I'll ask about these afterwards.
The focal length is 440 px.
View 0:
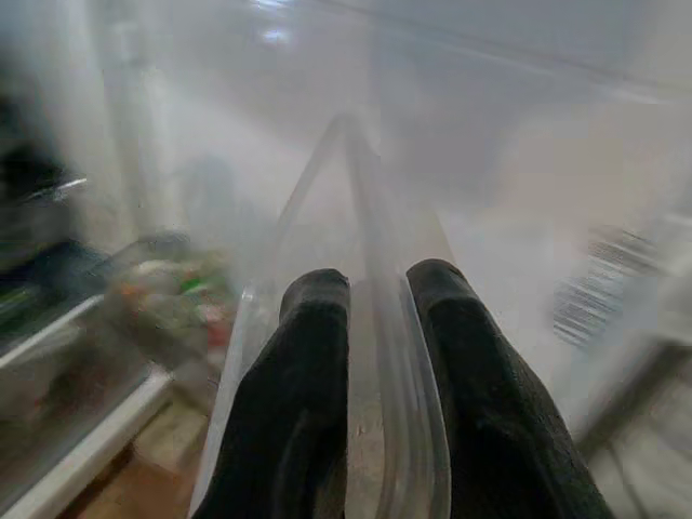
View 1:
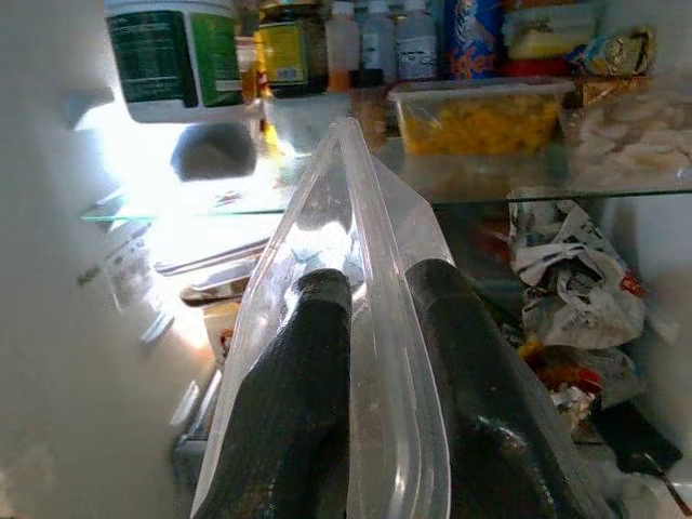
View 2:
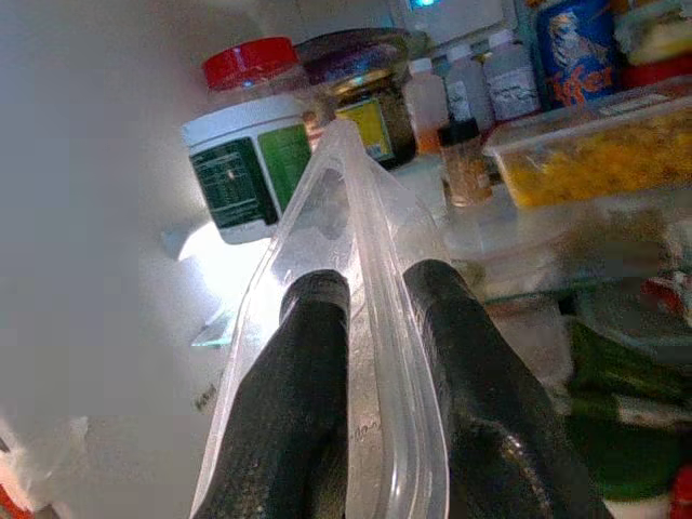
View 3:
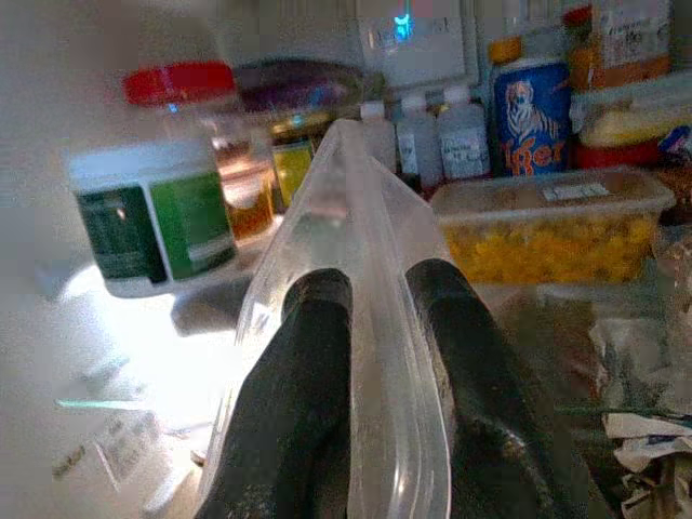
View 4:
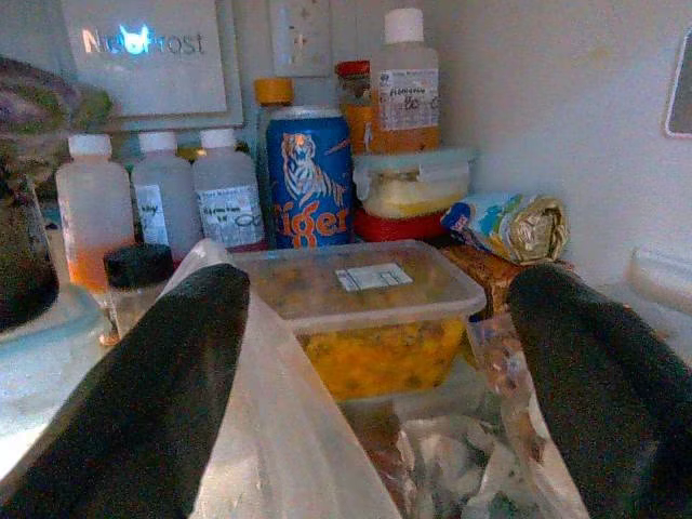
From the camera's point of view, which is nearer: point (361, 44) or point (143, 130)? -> point (143, 130)
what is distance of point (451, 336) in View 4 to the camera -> roughly 24.5 centimetres
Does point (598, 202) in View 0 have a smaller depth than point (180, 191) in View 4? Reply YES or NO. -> YES
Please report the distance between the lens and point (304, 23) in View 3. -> roughly 49.8 centimetres
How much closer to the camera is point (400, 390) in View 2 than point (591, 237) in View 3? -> 22.6 centimetres
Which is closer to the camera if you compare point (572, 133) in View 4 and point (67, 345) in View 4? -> point (67, 345) in View 4
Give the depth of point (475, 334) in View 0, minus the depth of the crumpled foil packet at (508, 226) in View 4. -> -20.6 centimetres
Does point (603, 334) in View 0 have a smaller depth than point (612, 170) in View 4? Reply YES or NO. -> NO
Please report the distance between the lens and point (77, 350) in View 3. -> roughly 31.1 centimetres
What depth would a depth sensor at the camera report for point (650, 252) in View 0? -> roughly 24.7 centimetres
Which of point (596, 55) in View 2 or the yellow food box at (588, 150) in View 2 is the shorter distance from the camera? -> the yellow food box at (588, 150) in View 2
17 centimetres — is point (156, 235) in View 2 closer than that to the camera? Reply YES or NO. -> NO
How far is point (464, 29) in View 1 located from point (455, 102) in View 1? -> roughly 13.5 centimetres
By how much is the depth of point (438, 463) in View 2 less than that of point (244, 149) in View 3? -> 32.1 centimetres
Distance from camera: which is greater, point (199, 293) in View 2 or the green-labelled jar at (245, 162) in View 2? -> point (199, 293) in View 2
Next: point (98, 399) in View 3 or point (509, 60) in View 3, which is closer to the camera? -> point (98, 399) in View 3
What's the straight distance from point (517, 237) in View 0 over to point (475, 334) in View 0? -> roughly 24.1 centimetres
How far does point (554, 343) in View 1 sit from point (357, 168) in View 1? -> roughly 34.3 centimetres
